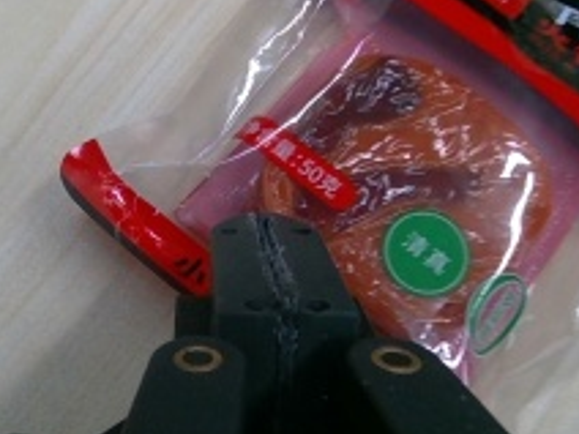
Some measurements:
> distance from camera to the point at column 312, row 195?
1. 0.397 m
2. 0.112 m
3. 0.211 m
2
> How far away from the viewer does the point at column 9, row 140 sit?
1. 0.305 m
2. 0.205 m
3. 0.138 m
3
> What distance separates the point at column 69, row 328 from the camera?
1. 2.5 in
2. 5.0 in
2
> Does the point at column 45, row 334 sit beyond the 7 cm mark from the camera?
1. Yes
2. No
1
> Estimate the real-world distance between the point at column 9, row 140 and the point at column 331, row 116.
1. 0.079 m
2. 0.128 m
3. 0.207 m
1
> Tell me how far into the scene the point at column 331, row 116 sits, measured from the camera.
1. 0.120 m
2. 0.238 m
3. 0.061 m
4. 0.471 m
1
